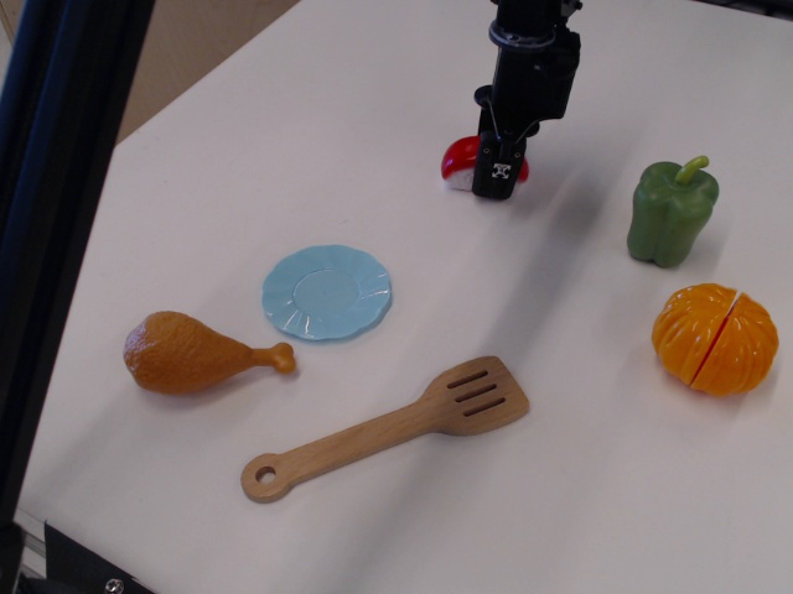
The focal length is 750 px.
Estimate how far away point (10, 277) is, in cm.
17.0
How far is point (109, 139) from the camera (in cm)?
17.9
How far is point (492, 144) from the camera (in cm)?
47.7
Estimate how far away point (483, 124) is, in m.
0.528
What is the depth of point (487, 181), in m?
0.510
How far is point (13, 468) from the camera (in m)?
0.192
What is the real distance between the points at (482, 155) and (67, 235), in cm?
34.3
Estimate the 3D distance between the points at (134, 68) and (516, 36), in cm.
31.9
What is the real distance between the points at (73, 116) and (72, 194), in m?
0.019
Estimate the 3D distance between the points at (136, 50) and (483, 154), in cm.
33.1
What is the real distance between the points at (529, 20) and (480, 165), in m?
0.095
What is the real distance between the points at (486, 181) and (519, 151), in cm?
3.7
